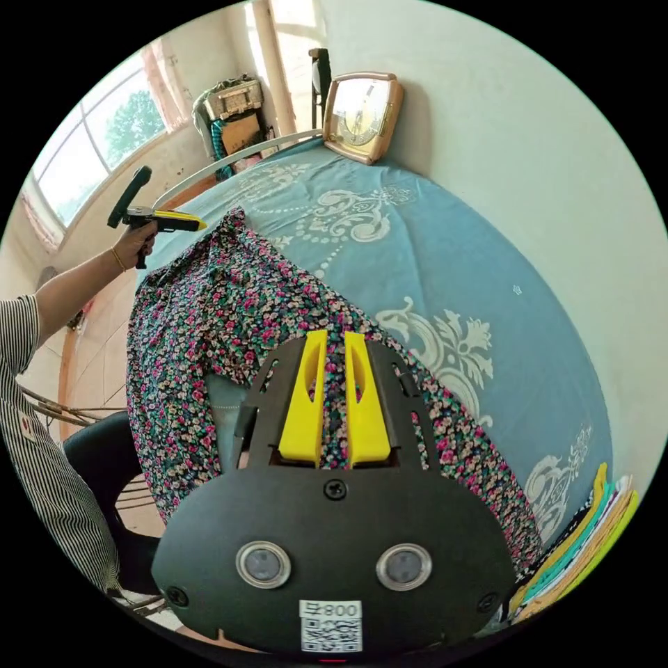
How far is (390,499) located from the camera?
0.04 meters

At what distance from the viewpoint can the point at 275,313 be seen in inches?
7.90

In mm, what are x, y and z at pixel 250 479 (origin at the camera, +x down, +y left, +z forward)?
(39, 24, 44)

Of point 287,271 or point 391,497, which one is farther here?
point 287,271

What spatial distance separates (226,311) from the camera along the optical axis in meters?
0.20

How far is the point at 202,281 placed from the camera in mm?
221

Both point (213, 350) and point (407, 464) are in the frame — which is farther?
point (213, 350)

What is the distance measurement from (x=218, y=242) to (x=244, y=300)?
132 mm

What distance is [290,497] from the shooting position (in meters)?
0.04

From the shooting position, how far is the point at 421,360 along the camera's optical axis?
19.9cm

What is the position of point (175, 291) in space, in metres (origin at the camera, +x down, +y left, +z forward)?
(-0.070, 0.230, 0.220)

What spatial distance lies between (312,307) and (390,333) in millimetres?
93

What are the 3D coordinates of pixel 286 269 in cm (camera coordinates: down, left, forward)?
(-8.3, 5.9, 21.7)

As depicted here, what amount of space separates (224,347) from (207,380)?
0.147 ft

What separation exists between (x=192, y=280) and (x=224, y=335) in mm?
116

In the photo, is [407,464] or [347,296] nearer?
[407,464]

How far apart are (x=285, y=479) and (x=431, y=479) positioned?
4.2 centimetres

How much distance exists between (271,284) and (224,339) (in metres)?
0.08

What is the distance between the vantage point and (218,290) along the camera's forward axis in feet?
0.70

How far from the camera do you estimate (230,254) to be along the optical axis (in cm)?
24.0

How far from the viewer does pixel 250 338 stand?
0.630 feet
